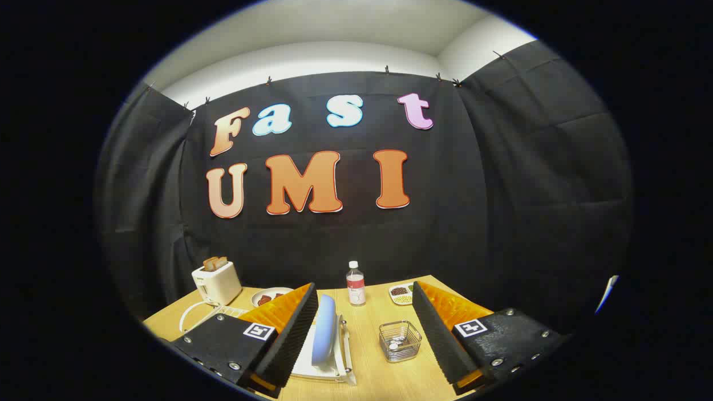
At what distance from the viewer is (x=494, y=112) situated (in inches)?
26.30

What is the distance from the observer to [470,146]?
81.3 centimetres

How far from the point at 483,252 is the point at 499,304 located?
1.208 ft

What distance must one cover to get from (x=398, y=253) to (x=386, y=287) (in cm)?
19.1

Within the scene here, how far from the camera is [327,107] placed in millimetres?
822

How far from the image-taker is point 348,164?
0.806 m

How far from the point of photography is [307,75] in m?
0.837

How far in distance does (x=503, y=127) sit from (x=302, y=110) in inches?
40.02

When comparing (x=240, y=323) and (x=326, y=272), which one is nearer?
(x=240, y=323)

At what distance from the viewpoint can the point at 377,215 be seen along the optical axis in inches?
31.48

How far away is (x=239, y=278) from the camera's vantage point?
74.4 centimetres

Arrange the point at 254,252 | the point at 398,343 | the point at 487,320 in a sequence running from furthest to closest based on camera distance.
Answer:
1. the point at 254,252
2. the point at 398,343
3. the point at 487,320

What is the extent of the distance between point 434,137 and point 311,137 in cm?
61.0

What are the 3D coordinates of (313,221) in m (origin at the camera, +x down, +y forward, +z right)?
(0.103, 0.783, -0.185)

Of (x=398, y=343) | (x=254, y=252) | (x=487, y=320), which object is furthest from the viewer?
(x=254, y=252)

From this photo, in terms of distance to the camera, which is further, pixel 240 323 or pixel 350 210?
pixel 350 210

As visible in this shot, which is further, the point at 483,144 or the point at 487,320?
the point at 483,144

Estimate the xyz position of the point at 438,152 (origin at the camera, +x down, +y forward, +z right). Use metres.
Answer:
(-0.278, 0.841, 0.404)

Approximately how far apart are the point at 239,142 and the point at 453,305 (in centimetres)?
105.4

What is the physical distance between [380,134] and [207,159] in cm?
94.8

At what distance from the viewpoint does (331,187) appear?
0.794m

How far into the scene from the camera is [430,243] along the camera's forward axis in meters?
0.808

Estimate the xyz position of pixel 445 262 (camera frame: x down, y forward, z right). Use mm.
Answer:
(343, 796, 438)
